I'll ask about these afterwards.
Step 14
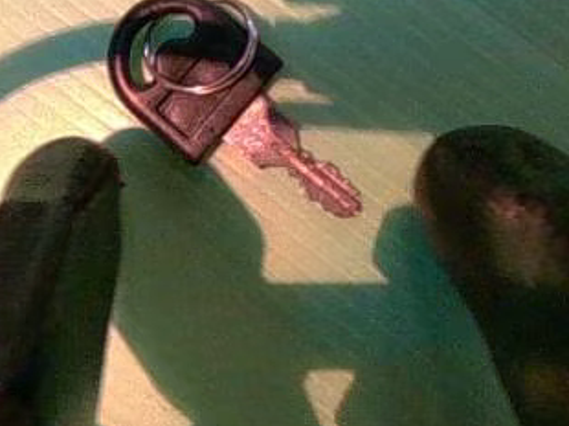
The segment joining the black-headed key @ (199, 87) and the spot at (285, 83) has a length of 0.5 inches.
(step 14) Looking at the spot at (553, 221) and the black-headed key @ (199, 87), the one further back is the black-headed key @ (199, 87).
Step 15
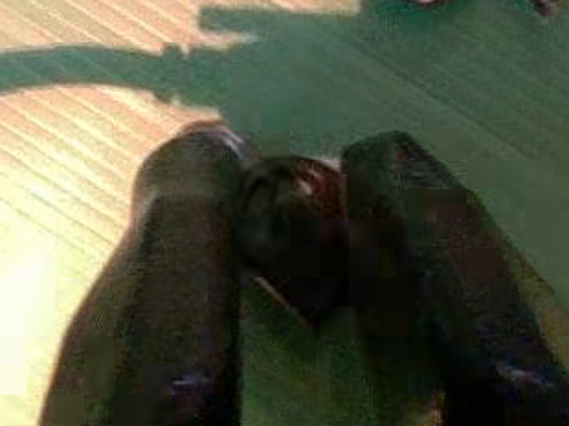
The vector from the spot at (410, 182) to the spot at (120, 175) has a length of 1.8 inches.
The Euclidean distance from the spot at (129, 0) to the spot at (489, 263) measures 2.7 inches.
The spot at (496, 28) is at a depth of 4.5 inches.
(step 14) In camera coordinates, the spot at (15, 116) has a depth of 4.6 inches.
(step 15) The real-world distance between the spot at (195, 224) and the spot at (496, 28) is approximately 2.4 inches.
